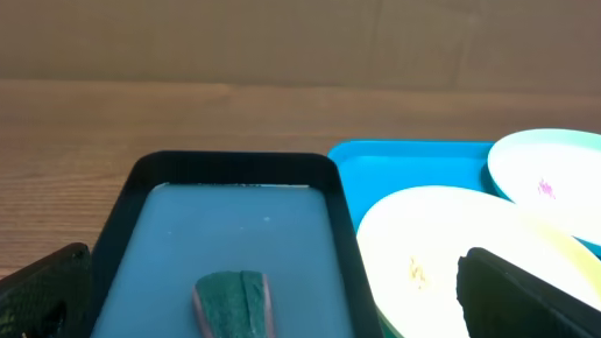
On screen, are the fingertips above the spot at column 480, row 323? Yep.
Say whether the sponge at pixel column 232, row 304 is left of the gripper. Yep.
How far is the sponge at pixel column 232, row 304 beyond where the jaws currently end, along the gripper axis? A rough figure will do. Approximately 9 cm.
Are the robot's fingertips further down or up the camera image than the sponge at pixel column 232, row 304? Up.
